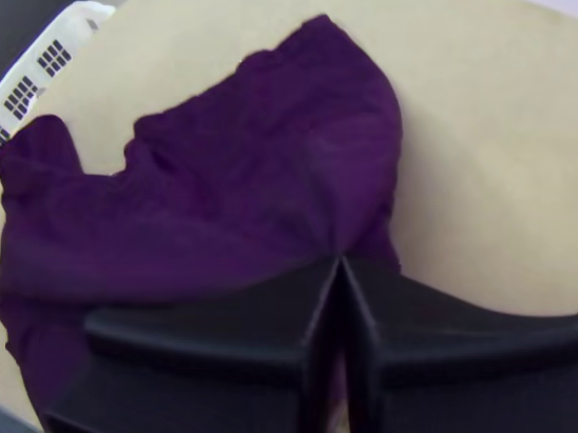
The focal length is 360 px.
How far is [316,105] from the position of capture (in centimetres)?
22.4

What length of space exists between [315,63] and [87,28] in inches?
32.20

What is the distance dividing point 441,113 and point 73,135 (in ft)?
1.263

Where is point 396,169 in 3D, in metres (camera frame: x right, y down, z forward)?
(0.060, -0.027, 0.198)

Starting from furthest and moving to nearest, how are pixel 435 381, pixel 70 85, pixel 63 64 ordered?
pixel 63 64 → pixel 70 85 → pixel 435 381

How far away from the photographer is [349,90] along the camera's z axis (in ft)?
0.724

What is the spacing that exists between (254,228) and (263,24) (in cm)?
21.4

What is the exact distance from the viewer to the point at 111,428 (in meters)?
0.033

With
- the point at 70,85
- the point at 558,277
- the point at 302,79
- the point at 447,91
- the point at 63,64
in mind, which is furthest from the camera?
the point at 63,64

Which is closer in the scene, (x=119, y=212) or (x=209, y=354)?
(x=209, y=354)

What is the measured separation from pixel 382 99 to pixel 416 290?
17.4cm

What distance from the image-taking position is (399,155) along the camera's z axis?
0.202 meters

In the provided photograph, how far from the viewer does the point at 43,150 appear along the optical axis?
1.046ft

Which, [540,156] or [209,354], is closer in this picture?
[209,354]

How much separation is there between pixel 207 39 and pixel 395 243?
10.99 inches

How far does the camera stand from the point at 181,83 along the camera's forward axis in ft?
1.029

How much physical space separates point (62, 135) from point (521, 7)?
1.551 feet

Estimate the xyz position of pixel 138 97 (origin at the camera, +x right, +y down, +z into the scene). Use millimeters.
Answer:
(-158, -116, 335)

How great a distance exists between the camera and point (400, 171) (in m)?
0.202

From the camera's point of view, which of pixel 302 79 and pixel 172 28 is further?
pixel 172 28

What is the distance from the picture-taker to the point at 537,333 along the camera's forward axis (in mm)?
36

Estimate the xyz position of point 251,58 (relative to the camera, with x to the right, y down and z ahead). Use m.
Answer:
(-0.032, -0.121, 0.261)

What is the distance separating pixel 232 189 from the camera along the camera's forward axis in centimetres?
22.2
